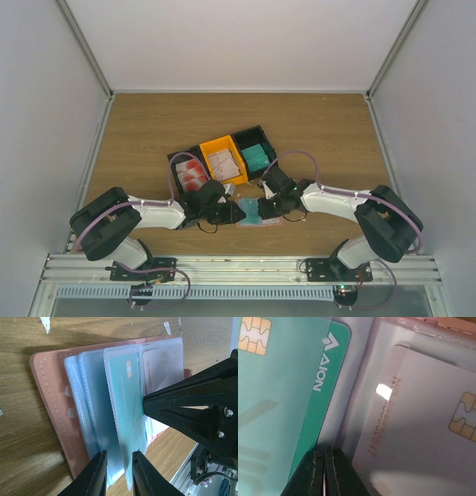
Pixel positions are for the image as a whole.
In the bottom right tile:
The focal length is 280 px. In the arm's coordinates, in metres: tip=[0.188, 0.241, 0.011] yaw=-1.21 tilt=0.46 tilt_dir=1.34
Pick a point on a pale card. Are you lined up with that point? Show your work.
Pale card: pixel (456, 439)
Where the gripper would land: (328, 459)
Error right in the image ≈ 0.040 m
Error up in the image ≈ 0.019 m
Image right, in the arm's axes = (cos(yaw), sin(yaw)) = (cos(-1.21), sin(-1.21)) = (0.353, -0.936)
Image up, in the arm's axes = (-sin(yaw), cos(yaw)) = (0.936, 0.353)
Move = error right × image right + error up × image up = 0.040 × (0.353, -0.936) + 0.019 × (0.936, 0.353) = (0.032, -0.031) m
New position = tip + move = (0.188, 0.241) + (0.032, -0.031) = (0.220, 0.210) m
Distance to move = √(0.032² + (-0.031)²) = 0.045 m
Lined up (within 0.02 m)? 0.045 ≥ 0.02, so no
